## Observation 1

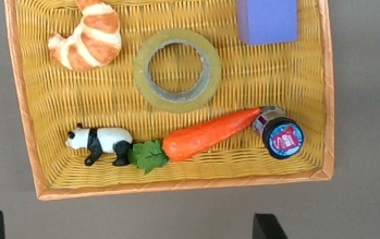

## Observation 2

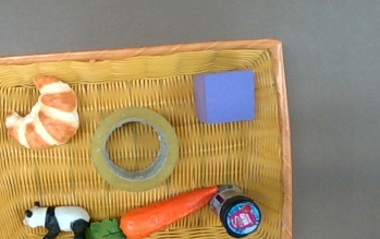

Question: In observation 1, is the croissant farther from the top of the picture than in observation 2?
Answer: no

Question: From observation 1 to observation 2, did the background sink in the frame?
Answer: yes

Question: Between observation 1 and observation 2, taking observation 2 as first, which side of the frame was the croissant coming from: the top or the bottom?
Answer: the bottom

